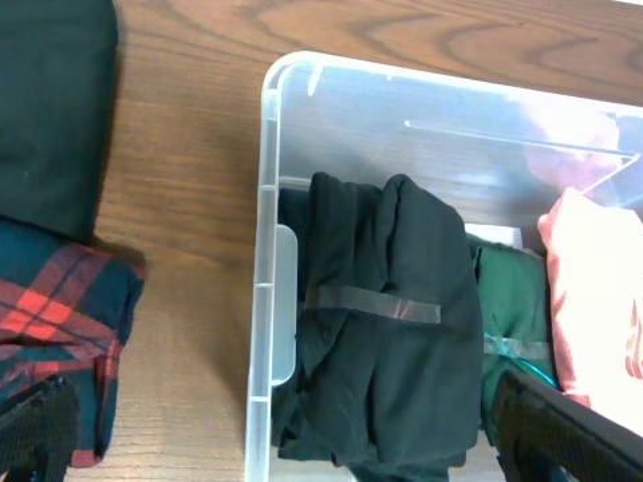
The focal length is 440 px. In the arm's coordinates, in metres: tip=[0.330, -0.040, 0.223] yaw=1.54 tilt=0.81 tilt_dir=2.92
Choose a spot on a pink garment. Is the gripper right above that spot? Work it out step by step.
Pink garment: at (626, 340)
Spot straight below the gripper: (210, 391)
Gap right in the picture ≈ 0.283 m
Gap up in the picture ≈ 0.036 m
Picture right, in the arm's axes = (cos(yaw), sin(yaw)) = (cos(1.54), sin(1.54)) = (0.031, 1.000)
Picture up, in the arm's axes = (-sin(yaw), cos(yaw)) = (-1.000, 0.031)
Move = gap right × picture right + gap up × picture up = 0.283 × (0.031, 1.000) + 0.036 × (-1.000, 0.031) = (-0.027, 0.284) m
Goal = tip + move = (0.330, -0.040) + (-0.027, 0.284) = (0.303, 0.244) m
Distance to move = √((-0.027)² + 0.284²) = 0.285 m
Lined up (within 0.02 m)? 0.285 ≥ 0.02, so no
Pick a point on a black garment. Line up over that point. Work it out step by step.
Black garment: at (375, 403)
Spot straight below the gripper: (210, 391)
Gap right in the picture ≈ 0.083 m
Gap up in the picture ≈ -0.005 m
Picture right, in the arm's axes = (cos(yaw), sin(yaw)) = (cos(1.54), sin(1.54)) = (0.031, 1.000)
Picture up, in the arm's axes = (-sin(yaw), cos(yaw)) = (-1.000, 0.031)
Move = gap right × picture right + gap up × picture up = 0.083 × (0.031, 1.000) + (-0.005) × (-1.000, 0.031) = (0.008, 0.083) m
Goal = tip + move = (0.330, -0.040) + (0.008, 0.083) = (0.338, 0.043) m
Distance to move = √(0.008² + 0.083²) = 0.083 m
Lined up before the move (within 0.02 m)? 0.083 ≥ 0.02, so no
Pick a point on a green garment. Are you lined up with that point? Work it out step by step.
Green garment: at (509, 269)
Spot straight below the gripper: (210, 391)
Gap right in the picture ≈ 0.204 m
Gap up in the picture ≈ 0.084 m
Picture right, in the arm's axes = (cos(yaw), sin(yaw)) = (cos(1.54), sin(1.54)) = (0.031, 1.000)
Picture up, in the arm's axes = (-sin(yaw), cos(yaw)) = (-1.000, 0.031)
Move = gap right × picture right + gap up × picture up = 0.204 × (0.031, 1.000) + 0.084 × (-1.000, 0.031) = (-0.078, 0.207) m
Goal = tip + move = (0.330, -0.040) + (-0.078, 0.207) = (0.252, 0.167) m
Distance to move = √((-0.078)² + 0.207²) = 0.221 m
Lined up (within 0.02 m)? 0.221 ≥ 0.02, so no
